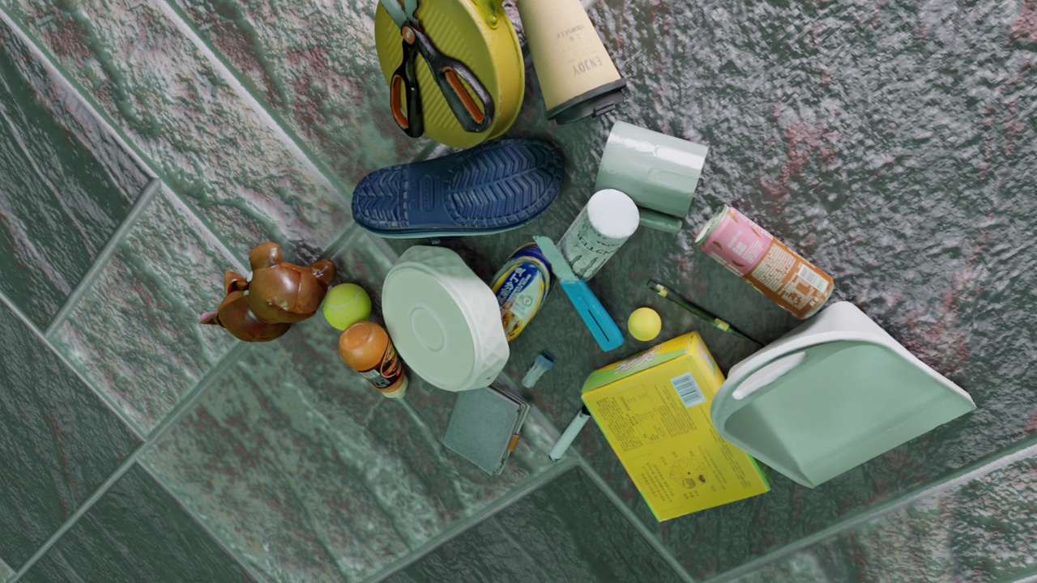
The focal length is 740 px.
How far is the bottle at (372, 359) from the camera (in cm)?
102.7
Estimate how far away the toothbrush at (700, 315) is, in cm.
89.2
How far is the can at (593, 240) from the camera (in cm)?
83.7
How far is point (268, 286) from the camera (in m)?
0.966
